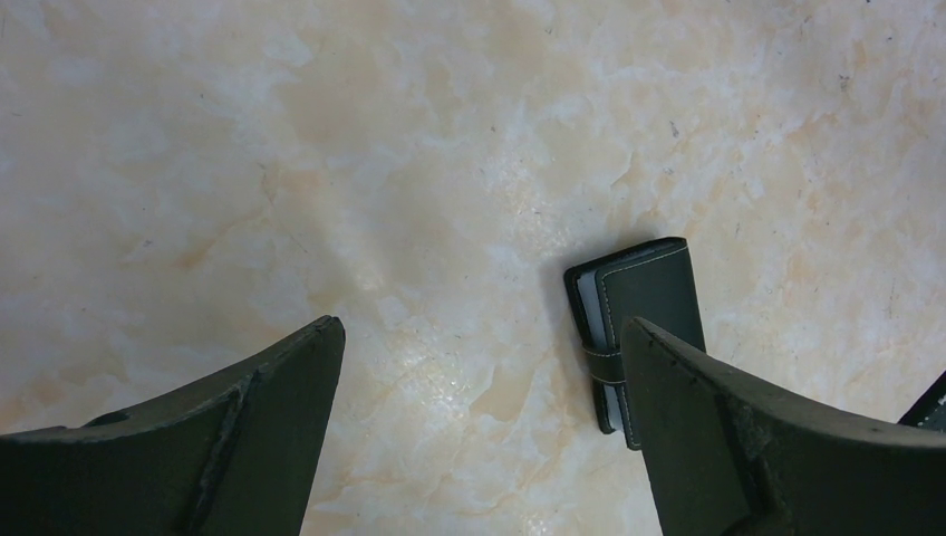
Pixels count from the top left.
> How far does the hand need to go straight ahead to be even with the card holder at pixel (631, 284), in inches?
3.0in.
